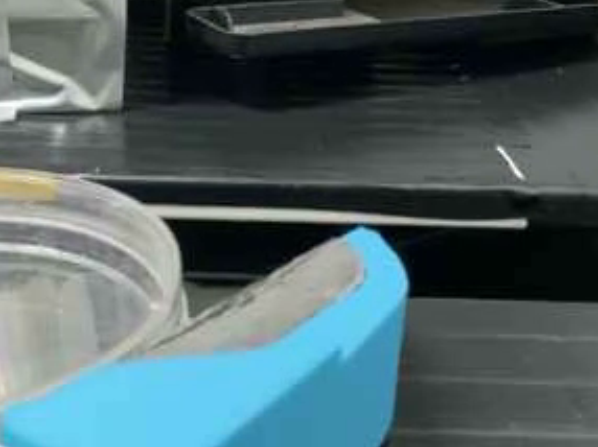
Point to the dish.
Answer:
(28, 314)

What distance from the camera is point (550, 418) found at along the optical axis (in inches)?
6.79

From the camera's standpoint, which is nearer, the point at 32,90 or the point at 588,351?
the point at 588,351

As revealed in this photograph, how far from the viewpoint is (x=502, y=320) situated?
20.1 centimetres

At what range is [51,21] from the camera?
305mm

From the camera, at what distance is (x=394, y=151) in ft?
1.000

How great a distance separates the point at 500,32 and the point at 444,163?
11.5cm

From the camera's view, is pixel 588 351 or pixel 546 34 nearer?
pixel 588 351

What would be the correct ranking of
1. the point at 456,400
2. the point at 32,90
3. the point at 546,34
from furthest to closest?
the point at 546,34 > the point at 32,90 > the point at 456,400

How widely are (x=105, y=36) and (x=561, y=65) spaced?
0.682 ft

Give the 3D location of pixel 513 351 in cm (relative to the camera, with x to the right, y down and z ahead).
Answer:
(4.3, 2.6, 19.1)

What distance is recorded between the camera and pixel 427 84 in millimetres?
372

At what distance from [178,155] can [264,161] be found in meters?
0.028

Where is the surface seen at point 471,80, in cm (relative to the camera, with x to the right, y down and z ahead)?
(7.2, -6.0, 38.1)

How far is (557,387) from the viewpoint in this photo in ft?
0.595

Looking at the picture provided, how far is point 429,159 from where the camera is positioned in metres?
0.299

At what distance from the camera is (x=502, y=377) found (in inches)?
7.19

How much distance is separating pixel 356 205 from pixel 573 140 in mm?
91
